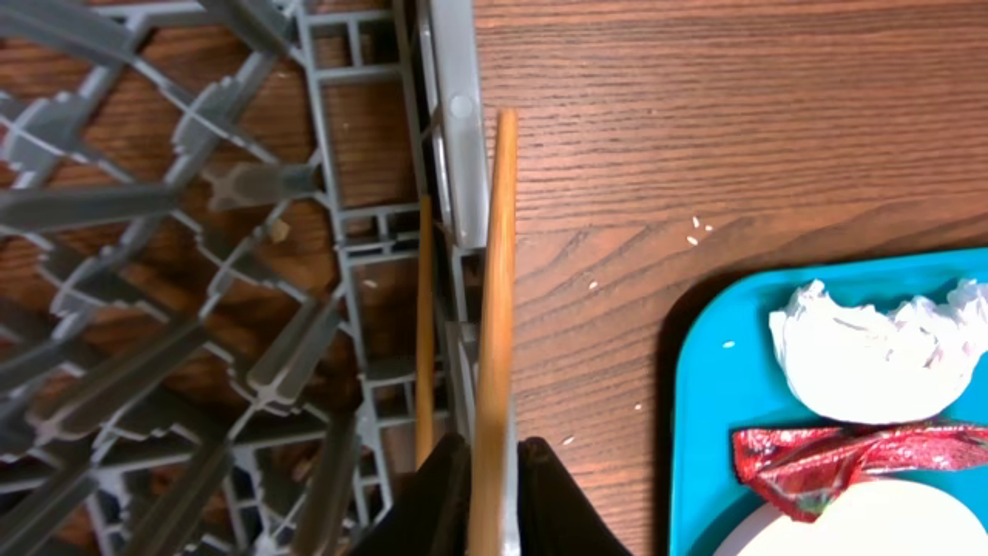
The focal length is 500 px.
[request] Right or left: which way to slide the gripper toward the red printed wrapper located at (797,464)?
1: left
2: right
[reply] 2
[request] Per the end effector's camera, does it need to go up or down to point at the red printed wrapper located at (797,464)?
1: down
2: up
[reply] 1
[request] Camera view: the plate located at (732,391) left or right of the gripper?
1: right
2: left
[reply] 1
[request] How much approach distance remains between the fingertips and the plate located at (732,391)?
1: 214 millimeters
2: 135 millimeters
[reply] 2
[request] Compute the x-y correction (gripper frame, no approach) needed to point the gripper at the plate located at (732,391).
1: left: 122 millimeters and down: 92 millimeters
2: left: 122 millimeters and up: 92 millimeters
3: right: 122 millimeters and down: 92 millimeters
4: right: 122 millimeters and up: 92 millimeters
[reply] 3
